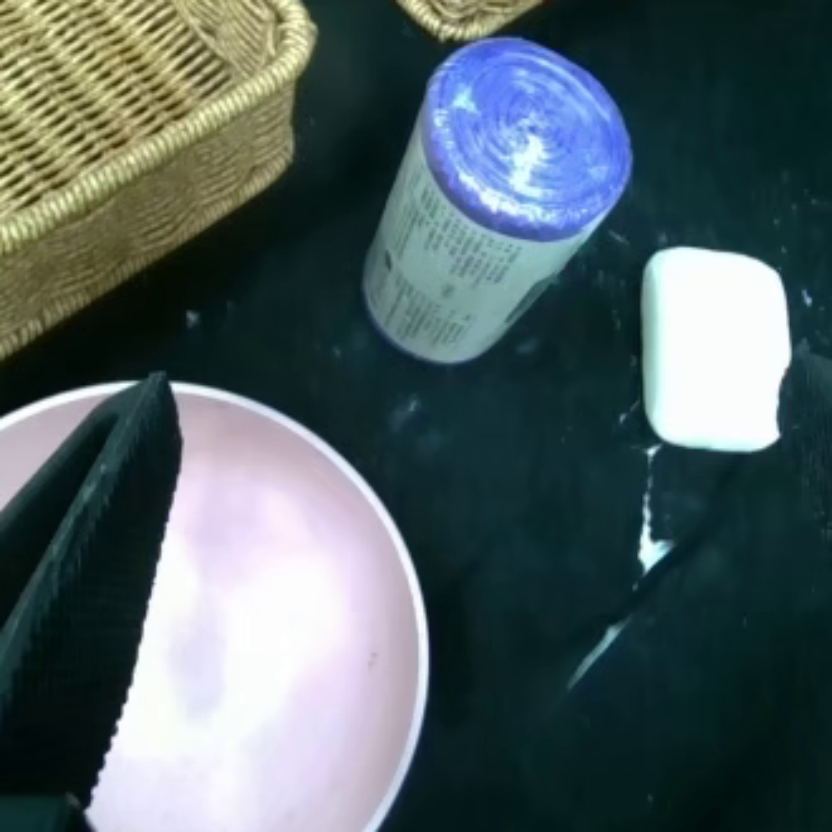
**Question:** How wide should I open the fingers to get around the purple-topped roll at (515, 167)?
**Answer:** 5.8 cm

